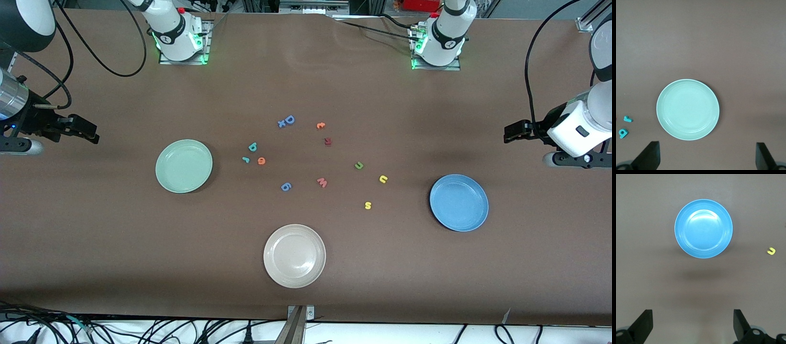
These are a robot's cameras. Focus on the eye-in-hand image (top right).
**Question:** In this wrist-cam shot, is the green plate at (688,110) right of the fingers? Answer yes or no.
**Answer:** no

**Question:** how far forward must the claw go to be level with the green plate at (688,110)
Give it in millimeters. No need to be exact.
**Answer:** 365 millimeters

